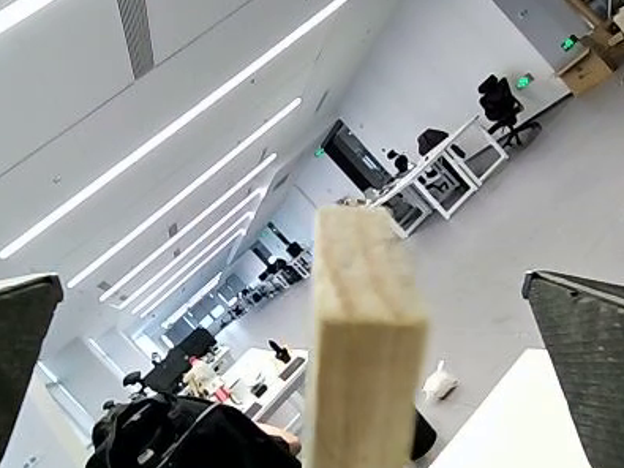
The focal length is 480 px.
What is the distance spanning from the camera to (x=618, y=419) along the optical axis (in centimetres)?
7.6

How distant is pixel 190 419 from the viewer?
125.0 centimetres

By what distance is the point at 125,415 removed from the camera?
1.21 metres

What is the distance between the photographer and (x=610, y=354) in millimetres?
76

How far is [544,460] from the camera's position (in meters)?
0.58

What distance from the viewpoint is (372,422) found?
0.06 m

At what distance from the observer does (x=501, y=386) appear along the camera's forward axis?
2.480 feet

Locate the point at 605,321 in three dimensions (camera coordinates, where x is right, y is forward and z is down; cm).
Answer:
(4.4, 7.5, 1.3)

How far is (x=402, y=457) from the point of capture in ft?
0.23

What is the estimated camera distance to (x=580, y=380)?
0.280 ft
